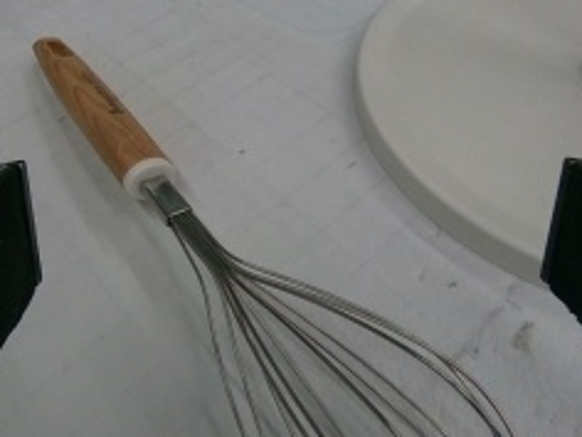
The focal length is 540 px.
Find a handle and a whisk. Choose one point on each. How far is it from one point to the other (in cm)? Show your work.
Handle: pixel (129, 151), depth ≈ 19.3 cm
Whisk: pixel (321, 398), depth ≈ 15.6 cm
Gap in the image plane ≈ 9.6 cm
Depth gap = 19.3 - 15.6 = 3.7 cm
Distance = √(gap in the image plane² + depth gap²) = √(9.6² + 3.7²) = 10.3 cm
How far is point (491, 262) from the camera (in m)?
0.180
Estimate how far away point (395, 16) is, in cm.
25.9
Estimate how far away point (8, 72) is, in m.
0.273
